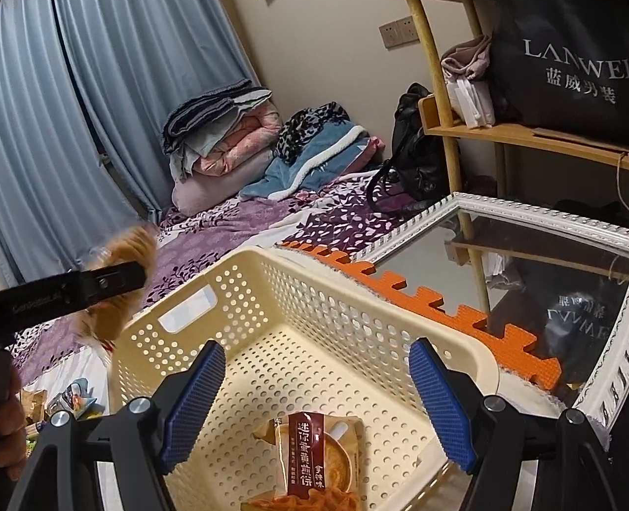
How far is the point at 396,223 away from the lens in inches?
28.08

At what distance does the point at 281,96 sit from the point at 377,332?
1686mm

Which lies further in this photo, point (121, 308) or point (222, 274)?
point (222, 274)

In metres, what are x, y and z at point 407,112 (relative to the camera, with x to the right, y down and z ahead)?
(0.243, -0.378, 0.713)

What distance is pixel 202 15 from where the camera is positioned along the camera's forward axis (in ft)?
4.121

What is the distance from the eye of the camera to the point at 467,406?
71mm

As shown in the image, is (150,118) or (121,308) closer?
(121,308)

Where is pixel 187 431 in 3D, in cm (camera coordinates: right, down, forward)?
(-3.9, 5.3, 7.5)

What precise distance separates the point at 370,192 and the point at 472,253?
490 mm

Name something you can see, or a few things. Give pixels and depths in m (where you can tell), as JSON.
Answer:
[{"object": "cream perforated basket", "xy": [200, 303], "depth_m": 0.316}, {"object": "orange foam mat", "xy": [443, 317]}, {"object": "white-framed mirror", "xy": [580, 283]}]

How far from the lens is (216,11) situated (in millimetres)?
1294

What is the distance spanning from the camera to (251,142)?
51.85 inches

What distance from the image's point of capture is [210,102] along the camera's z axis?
1.184 metres

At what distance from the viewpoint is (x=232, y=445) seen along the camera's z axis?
22.7 cm

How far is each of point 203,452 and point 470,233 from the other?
457 mm

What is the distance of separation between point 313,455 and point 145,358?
0.702 feet

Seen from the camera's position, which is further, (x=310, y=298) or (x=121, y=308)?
(x=310, y=298)

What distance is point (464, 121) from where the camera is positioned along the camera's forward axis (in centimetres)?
51.0
